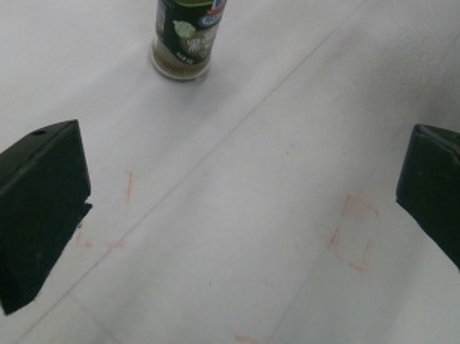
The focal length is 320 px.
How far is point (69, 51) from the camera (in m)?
0.208
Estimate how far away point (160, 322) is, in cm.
15.8
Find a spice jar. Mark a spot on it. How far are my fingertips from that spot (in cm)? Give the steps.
Where the fingertips would meet: pixel (237, 151), depth ~ 10.8 cm
Spice jar: pixel (191, 5), depth ~ 16.4 cm
Forward = object depth - fingertip depth = 16.4 - 10.8 = 5.6 cm
Right of the fingertips ~ -2.1 cm
Down from the fingertips ~ -7.7 cm
Distance = sqrt(forward**2 + right**2 + down**2) = sqrt(5.6**2 + (-2.1)**2 + (-7.7)**2) = 9.7 cm
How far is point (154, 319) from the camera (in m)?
0.158
